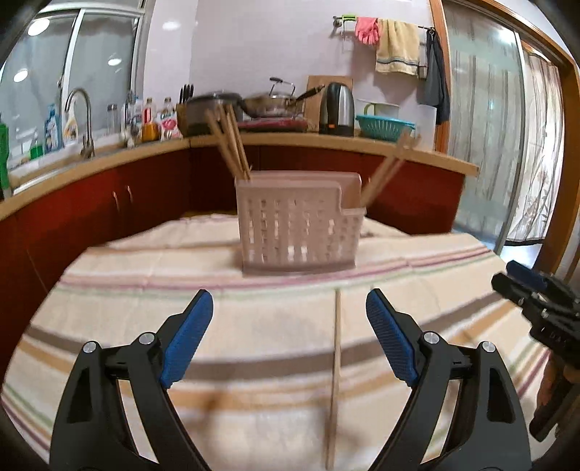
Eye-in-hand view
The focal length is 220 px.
The white perforated utensil basket at <301, 221> wider than 30 centimeters? Return a boolean. -> false
To move the kettle at <337, 105> onto the spot where the striped cloth at <250, 399> is, which way and how far in camera left/right, up/down and forward/back? -> left 21.5 centimeters, down 64.6 centimeters and back 57.2 centimeters
Quick one: is the striped cloth at <250, 399> closer to the lens than the white perforated utensil basket at <301, 221>, or farther? -> closer
